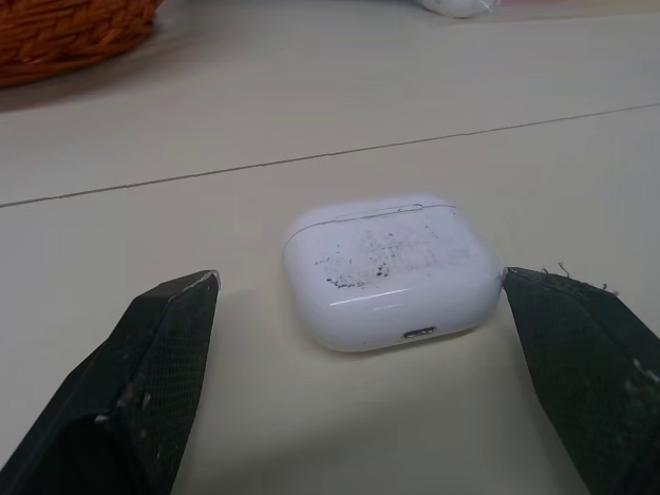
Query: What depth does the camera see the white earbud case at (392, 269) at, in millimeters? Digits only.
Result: 100
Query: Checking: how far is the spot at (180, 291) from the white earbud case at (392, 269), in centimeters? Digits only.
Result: 4.9
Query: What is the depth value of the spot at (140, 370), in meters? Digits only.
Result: 0.061
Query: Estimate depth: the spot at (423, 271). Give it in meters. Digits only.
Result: 0.100
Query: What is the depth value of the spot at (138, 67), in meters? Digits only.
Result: 0.239
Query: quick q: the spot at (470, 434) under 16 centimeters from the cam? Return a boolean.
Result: true
